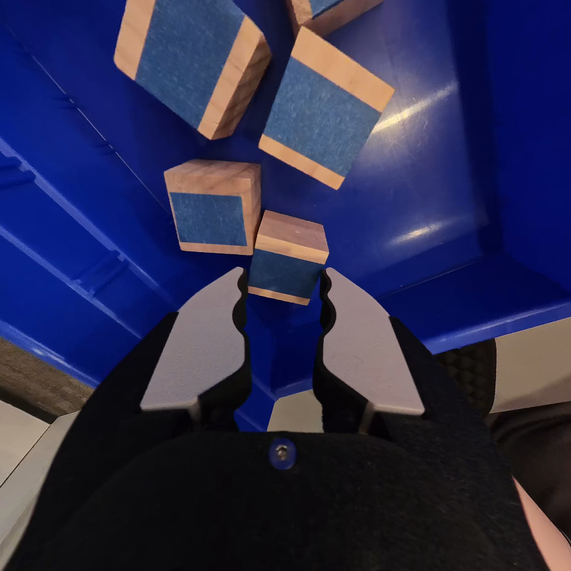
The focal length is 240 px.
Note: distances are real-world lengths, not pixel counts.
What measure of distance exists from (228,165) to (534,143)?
0.143 meters

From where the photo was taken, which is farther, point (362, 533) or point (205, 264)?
point (205, 264)

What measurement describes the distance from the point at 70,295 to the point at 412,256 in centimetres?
19.0

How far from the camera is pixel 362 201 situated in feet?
0.484

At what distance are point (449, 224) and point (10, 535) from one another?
95.15 inches

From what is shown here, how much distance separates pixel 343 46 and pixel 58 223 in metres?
0.146

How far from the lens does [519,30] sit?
0.304 feet

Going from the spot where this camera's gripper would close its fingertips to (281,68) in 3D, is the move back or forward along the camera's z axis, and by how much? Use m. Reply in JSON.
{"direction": "back", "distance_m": 0.031}

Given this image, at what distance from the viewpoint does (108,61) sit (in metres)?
0.113

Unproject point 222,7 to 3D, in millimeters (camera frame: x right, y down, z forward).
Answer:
(-20, -89, 76)

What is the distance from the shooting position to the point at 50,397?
5.577 feet

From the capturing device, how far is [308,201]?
14.9cm

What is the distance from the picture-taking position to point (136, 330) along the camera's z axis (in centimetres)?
11.3

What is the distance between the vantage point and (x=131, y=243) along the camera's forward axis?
0.124 meters

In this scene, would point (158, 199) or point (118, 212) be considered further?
point (158, 199)

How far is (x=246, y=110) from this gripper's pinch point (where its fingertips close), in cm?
8.7

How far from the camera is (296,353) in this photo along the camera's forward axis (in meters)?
0.196

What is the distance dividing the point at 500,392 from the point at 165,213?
1.194ft

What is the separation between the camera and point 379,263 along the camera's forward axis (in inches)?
6.77

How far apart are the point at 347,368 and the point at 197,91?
0.111 metres

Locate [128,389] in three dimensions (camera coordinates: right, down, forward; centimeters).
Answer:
(-4.2, 2.8, 6.5)

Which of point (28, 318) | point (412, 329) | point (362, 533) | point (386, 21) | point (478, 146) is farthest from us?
point (412, 329)

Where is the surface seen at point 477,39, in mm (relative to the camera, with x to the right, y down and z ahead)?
(84, -108, 105)

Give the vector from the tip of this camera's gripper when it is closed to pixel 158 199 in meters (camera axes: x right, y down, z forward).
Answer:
(-0.079, -0.046, 0.006)

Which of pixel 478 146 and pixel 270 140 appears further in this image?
pixel 478 146

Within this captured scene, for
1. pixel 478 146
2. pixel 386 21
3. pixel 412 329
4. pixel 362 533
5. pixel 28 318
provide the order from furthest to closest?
pixel 412 329
pixel 478 146
pixel 386 21
pixel 28 318
pixel 362 533

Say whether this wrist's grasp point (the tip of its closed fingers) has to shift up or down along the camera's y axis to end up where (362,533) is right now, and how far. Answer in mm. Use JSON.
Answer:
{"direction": "down", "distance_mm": 49}
